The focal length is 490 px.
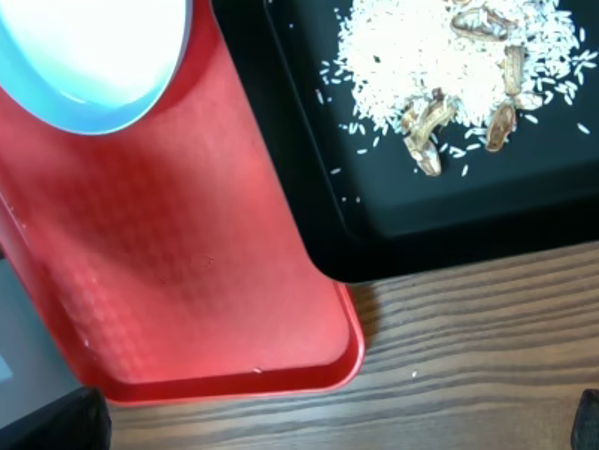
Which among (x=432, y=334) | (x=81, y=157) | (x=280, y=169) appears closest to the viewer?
(x=280, y=169)

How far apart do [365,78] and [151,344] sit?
293 mm

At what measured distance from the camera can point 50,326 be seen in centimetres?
45.3

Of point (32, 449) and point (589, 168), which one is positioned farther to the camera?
point (589, 168)

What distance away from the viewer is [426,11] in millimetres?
243

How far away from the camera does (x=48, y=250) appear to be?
0.43 meters

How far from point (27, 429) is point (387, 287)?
261 millimetres

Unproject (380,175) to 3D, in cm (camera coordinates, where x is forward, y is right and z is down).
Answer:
(28.8, 4.9, -2.9)

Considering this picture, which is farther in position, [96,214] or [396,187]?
[96,214]

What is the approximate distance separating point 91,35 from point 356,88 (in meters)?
0.18

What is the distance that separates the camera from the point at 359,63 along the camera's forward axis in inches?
10.57

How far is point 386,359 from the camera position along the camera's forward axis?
33.7 centimetres

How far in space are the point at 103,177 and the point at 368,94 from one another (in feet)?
0.71

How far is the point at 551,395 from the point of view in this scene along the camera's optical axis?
296 mm

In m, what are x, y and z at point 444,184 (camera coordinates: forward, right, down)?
(0.274, 0.084, -0.023)

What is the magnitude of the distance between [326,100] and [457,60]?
0.256 feet

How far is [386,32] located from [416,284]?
15.3 centimetres

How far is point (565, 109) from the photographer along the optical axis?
0.23m

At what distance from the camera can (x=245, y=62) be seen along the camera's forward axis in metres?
0.27

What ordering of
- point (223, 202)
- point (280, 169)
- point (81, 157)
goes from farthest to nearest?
point (81, 157), point (223, 202), point (280, 169)

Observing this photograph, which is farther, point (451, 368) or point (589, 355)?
point (451, 368)

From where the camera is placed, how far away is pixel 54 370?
18.20 inches

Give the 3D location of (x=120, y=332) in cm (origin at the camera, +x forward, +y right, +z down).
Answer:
(43.8, -15.6, 9.5)
